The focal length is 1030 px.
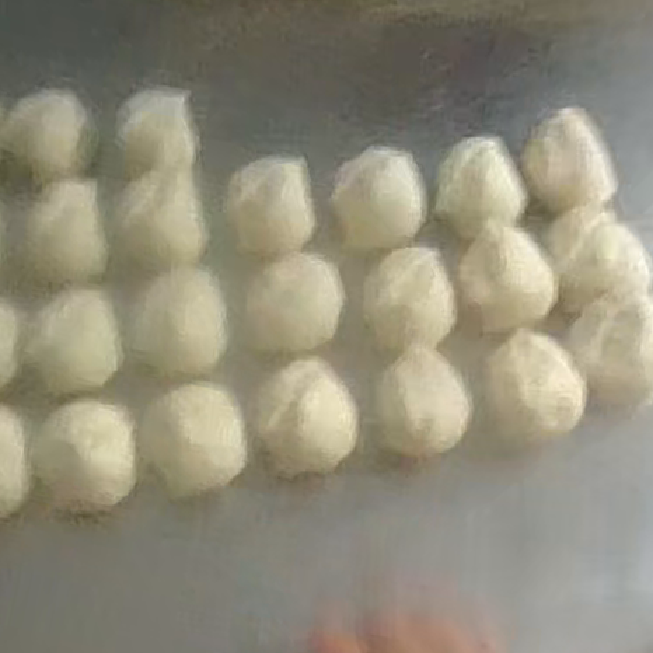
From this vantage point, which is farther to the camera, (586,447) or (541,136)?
(541,136)

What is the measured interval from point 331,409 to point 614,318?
6.08 inches

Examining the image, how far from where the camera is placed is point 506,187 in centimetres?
57.5

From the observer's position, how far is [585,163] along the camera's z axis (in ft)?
1.924

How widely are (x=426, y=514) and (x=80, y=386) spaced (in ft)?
0.611

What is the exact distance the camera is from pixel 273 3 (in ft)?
2.233

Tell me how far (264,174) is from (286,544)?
0.656 feet

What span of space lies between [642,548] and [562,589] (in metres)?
0.047

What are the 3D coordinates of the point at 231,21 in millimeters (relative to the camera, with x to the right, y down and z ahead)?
(-62, -198, 684)

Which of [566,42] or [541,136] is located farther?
[566,42]

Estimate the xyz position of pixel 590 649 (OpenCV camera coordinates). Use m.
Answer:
(0.124, 0.152, 0.488)

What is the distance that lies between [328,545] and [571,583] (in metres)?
0.118

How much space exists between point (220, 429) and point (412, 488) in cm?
10.1

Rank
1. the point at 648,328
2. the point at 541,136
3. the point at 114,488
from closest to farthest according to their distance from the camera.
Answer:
the point at 114,488 < the point at 648,328 < the point at 541,136

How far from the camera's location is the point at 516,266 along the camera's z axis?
0.551 m

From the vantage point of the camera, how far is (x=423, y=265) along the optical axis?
0.543 metres

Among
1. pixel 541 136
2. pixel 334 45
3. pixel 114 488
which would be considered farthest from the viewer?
pixel 334 45

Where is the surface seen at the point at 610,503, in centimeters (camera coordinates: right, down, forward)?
(14.1, 8.9, 52.2)

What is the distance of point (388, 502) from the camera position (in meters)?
0.510

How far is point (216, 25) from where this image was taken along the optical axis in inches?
26.99

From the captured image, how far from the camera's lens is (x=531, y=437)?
513 mm

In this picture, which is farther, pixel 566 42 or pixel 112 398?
pixel 566 42

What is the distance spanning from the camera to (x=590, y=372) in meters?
0.531
